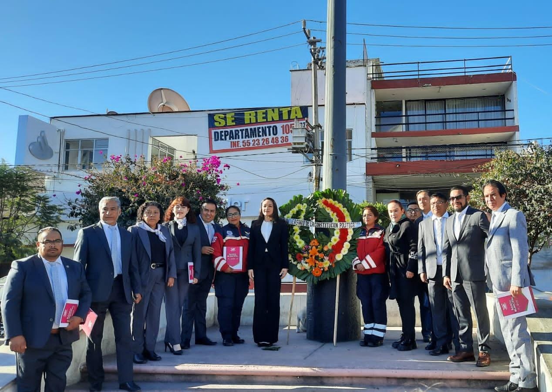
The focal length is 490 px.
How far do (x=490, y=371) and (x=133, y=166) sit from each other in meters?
13.1

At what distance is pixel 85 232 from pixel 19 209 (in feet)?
68.9

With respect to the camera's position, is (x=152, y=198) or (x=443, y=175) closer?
(x=152, y=198)

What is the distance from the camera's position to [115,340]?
211 inches

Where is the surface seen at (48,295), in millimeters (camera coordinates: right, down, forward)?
(-1926, 841, 4137)

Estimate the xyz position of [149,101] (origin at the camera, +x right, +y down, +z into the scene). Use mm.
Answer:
(-7148, -5352, 27672)

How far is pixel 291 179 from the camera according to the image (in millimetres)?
25250

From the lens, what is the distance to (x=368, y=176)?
2472cm

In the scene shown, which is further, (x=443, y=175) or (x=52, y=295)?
(x=443, y=175)

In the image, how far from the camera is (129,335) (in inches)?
199

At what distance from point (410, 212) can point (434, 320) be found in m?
1.73

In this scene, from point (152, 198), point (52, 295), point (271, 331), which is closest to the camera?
point (52, 295)

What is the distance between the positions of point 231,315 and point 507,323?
3509 mm

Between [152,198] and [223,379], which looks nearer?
[223,379]

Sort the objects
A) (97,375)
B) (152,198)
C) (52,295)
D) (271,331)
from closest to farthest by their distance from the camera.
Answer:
1. (52,295)
2. (97,375)
3. (271,331)
4. (152,198)

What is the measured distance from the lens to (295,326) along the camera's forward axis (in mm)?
8648

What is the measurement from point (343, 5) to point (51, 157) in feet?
75.6

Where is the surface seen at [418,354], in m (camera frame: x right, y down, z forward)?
(1.70, 1.90, 5.87)

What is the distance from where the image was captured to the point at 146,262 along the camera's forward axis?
214 inches

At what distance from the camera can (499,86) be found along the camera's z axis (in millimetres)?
27797

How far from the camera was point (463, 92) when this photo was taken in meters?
28.6

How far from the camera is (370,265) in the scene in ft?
21.3

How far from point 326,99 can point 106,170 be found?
28.0 ft
